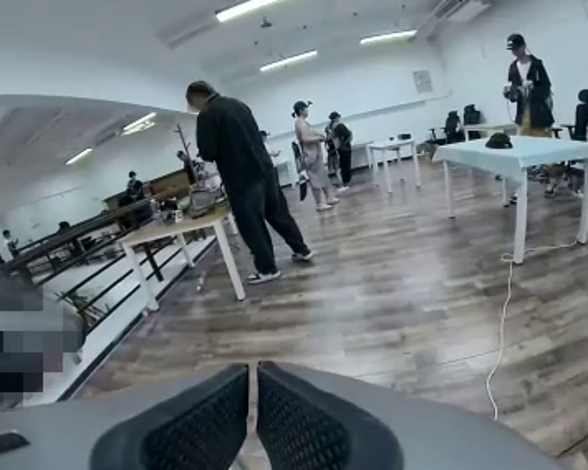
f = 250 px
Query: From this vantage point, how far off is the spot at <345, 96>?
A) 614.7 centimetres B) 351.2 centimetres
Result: A)
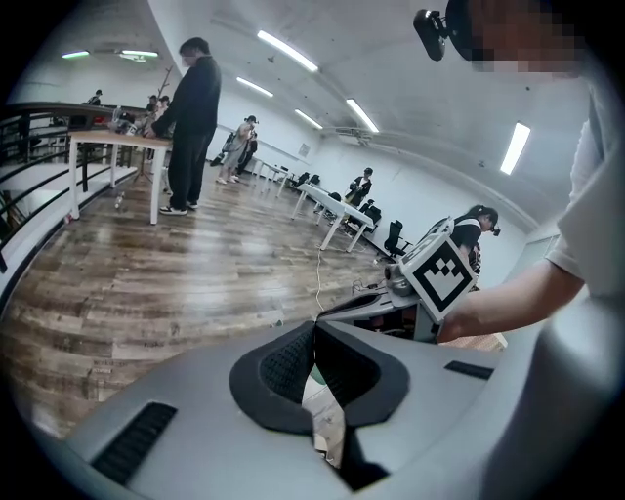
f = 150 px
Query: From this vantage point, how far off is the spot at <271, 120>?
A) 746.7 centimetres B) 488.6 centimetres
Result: B)
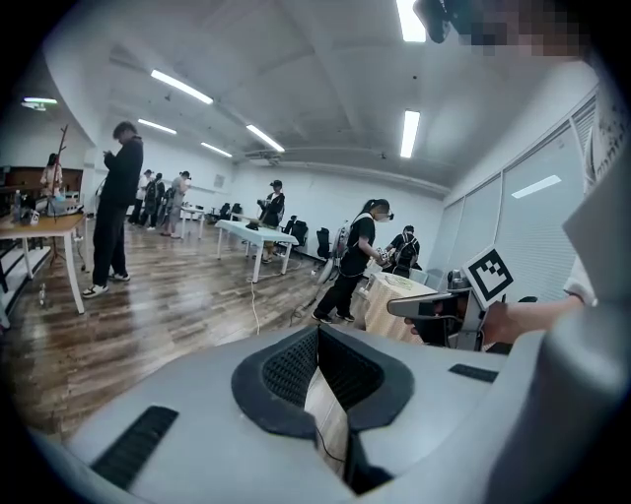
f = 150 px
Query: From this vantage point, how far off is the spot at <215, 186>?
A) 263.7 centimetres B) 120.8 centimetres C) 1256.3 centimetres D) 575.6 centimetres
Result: D)
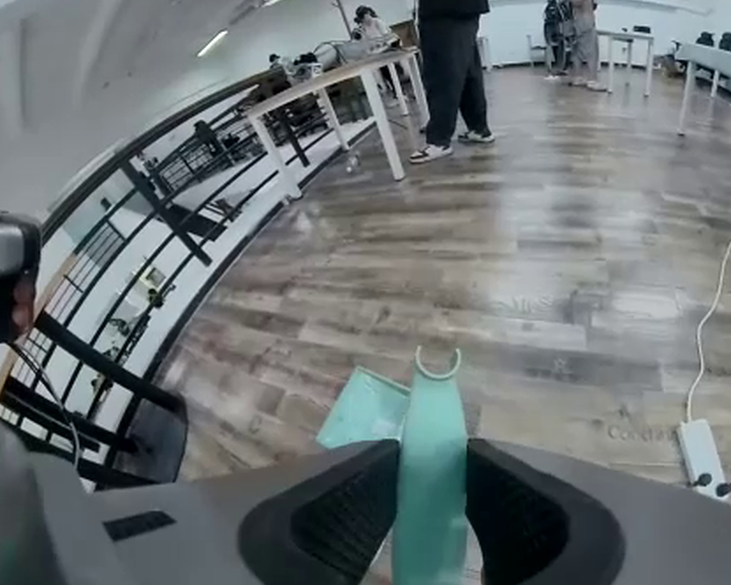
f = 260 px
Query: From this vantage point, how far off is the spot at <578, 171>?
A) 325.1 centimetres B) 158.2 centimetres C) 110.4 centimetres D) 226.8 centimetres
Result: C)
